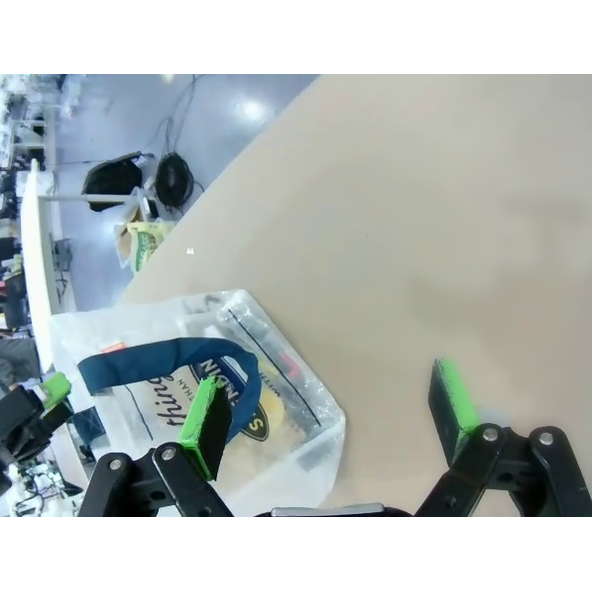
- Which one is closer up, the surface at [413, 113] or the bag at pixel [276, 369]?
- The surface at [413, 113]
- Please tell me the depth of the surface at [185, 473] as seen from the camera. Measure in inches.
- 3.5 in
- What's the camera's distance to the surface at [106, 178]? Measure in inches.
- 82.1 in
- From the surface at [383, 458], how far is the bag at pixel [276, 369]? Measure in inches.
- 6.8 in
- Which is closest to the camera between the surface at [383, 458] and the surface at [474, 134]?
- The surface at [474, 134]
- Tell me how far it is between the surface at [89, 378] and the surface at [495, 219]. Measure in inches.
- 16.2 in
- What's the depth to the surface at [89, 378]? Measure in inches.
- 11.6 in
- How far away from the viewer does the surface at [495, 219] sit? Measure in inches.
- 12.1 in
